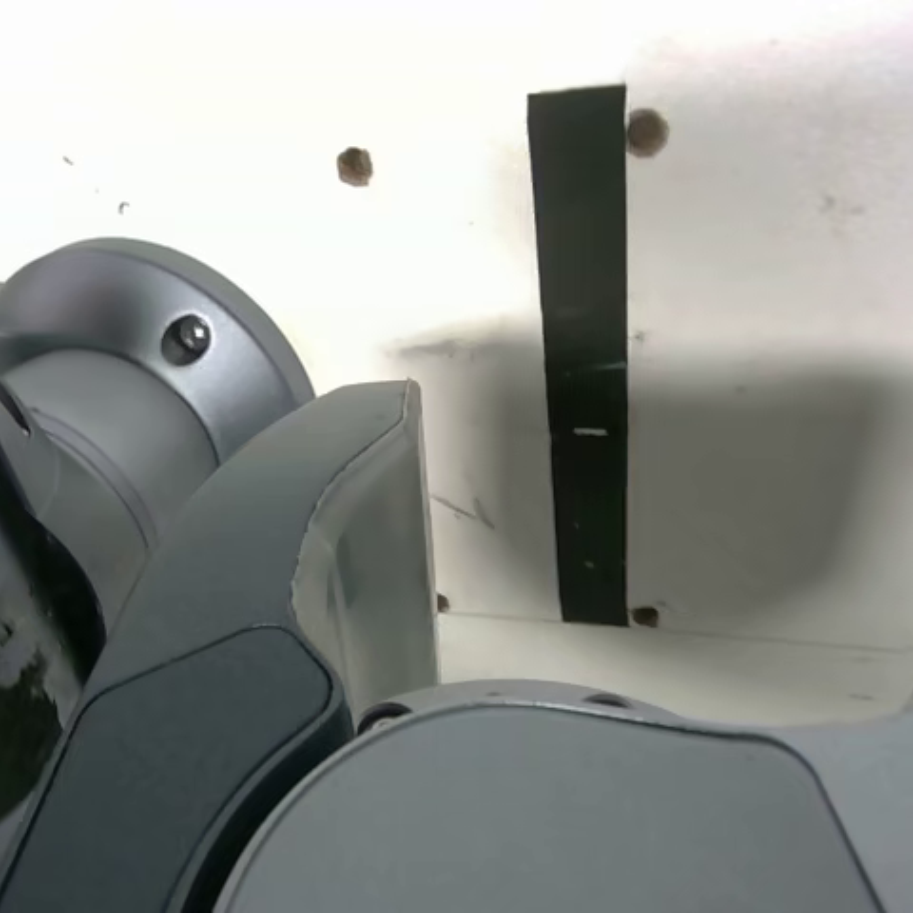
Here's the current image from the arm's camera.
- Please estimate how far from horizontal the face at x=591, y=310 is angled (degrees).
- 0 deg.
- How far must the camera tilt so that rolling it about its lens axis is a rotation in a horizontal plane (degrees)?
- 35 deg.
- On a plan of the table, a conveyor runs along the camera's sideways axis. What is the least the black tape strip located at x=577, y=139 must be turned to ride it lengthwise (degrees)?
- 83 deg.
